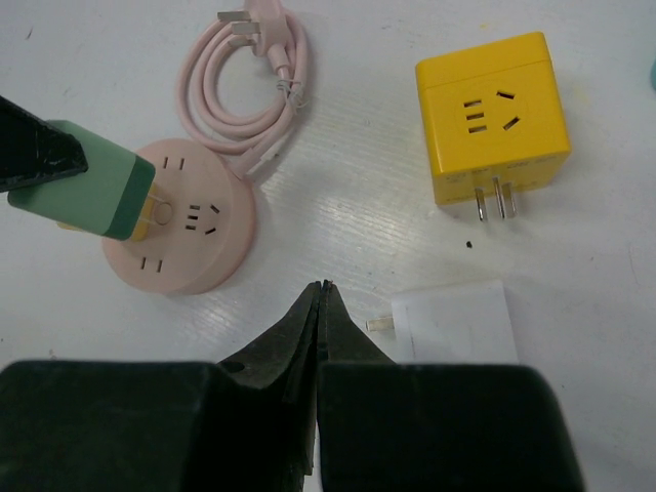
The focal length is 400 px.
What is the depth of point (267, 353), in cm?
8.4
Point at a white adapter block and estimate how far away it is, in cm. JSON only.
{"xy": [456, 324], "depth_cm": 19.4}
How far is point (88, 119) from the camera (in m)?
0.320
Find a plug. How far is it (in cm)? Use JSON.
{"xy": [77, 195], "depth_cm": 16.7}
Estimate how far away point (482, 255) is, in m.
0.225
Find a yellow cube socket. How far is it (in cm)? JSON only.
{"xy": [492, 117], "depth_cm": 17.7}
